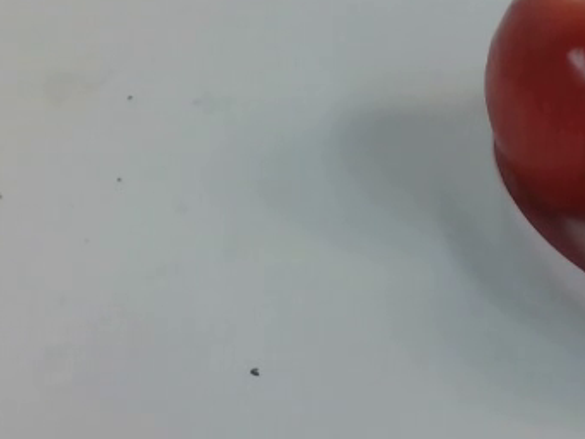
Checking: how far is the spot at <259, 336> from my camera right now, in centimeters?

Close to 30.3 cm.

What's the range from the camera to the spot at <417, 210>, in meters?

The depth is 0.345 m.

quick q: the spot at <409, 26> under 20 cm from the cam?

nope

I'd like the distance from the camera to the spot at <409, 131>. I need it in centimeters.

Around 38.2 cm.

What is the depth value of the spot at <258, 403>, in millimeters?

That's 283 mm.

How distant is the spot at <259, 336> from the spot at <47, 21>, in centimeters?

Roughly 22.1 cm.

